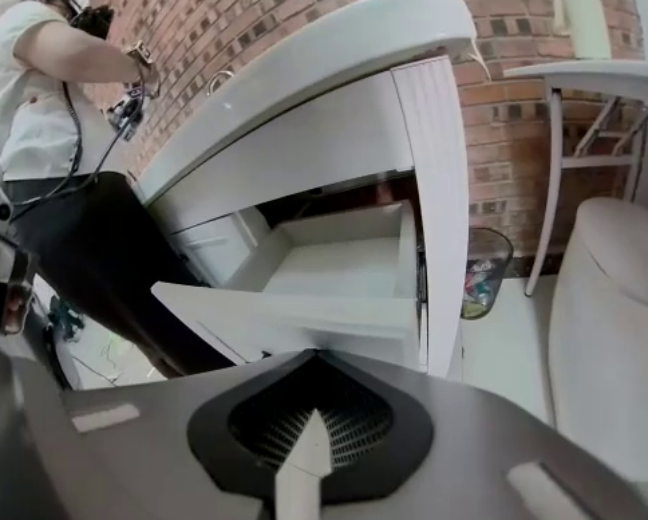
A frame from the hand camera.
**Question:** How much distance separates the camera from the surface at (186,239) in mm?
**Answer:** 434 millimeters

**Question:** By what amount is the surface at (174,241) deeper than the surface at (220,117) in mm?
**Answer:** 289 millimeters

**Question:** From the camera, how far is the surface at (281,231) in mm?
**Answer:** 396 millimeters

**Question:** closer to camera: the surface at (202,93) or the surface at (328,149)?
**Answer:** the surface at (328,149)

**Question:** i need the depth for the surface at (315,133)
Use mm.
**Answer:** 195 millimeters

**Question:** Please determine how far apart the surface at (328,149) and the surface at (220,117) are. Use mm.
**Answer:** 127 millimeters

